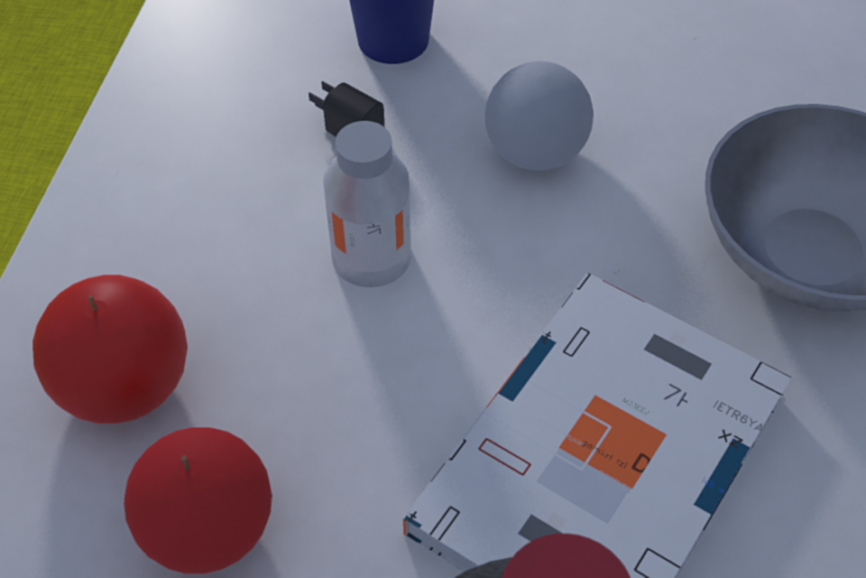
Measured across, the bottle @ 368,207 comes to 0.046 m.
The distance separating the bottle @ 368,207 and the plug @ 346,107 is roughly 0.120 m.
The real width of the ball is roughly 0.065 m.
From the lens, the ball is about 0.699 m away.
